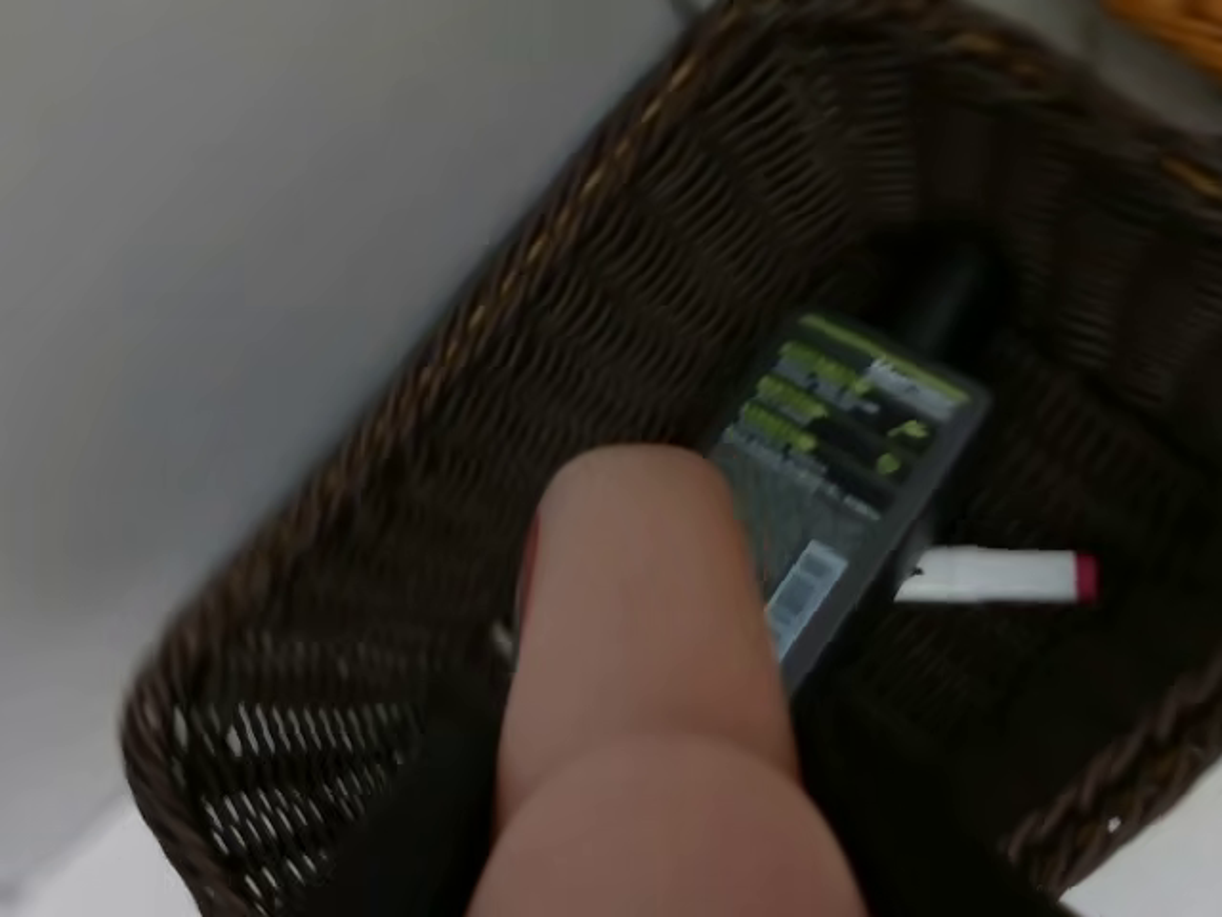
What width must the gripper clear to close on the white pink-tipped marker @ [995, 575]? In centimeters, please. 1.5 cm
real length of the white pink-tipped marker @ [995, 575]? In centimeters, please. 4.8 cm
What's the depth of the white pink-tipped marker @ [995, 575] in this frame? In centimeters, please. 31.6 cm
